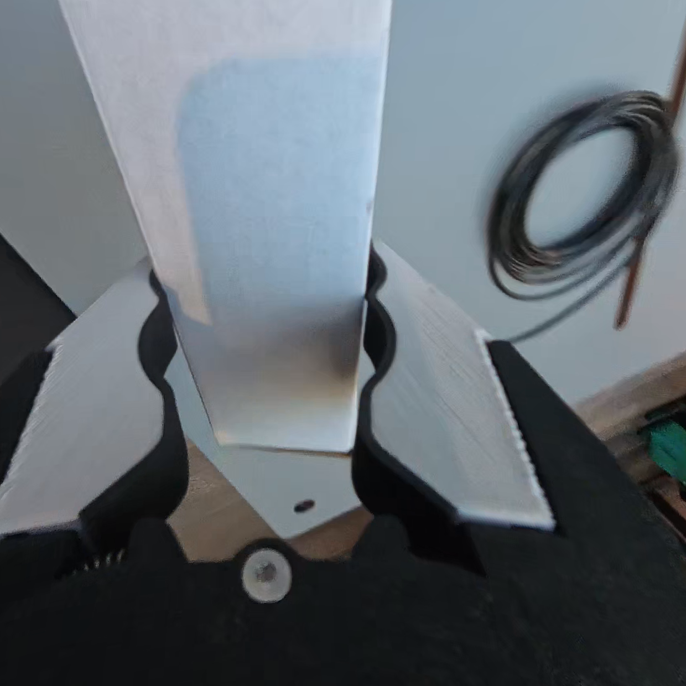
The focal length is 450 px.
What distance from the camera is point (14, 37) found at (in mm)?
213

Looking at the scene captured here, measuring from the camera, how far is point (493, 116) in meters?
0.39

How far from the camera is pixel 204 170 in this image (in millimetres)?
82

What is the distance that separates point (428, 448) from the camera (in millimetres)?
77

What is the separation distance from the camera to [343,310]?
11.5cm

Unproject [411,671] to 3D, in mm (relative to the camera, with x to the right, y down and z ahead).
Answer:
(6, 32, 51)

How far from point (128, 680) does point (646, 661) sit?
2.17 inches

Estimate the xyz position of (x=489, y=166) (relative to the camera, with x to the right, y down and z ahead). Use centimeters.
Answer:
(13.0, -16.8, 42.3)

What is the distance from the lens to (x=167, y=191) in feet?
0.28

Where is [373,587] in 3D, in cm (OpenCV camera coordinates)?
(0.2, 2.7, 5.6)

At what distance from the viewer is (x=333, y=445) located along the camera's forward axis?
163mm

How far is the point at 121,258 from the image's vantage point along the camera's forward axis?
33.3 cm

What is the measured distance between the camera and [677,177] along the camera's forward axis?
1.742ft
